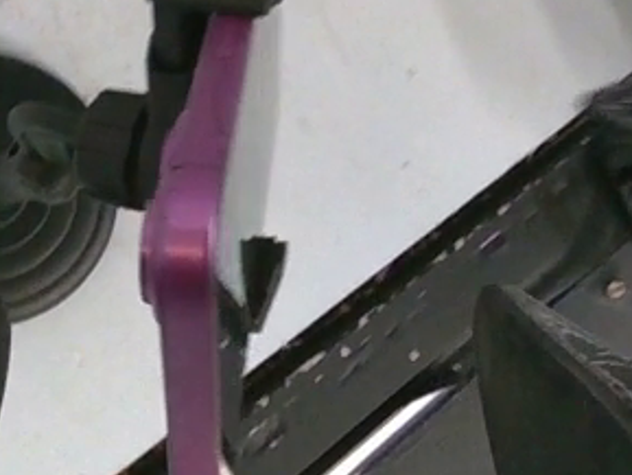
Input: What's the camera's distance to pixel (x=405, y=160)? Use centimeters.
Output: 47.3
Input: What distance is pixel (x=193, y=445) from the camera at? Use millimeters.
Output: 141
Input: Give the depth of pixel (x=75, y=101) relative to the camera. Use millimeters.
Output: 390
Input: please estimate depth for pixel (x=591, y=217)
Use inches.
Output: 20.5
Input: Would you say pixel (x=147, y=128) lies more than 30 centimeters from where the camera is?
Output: Nope.
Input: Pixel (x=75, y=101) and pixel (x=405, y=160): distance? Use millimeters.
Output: 169
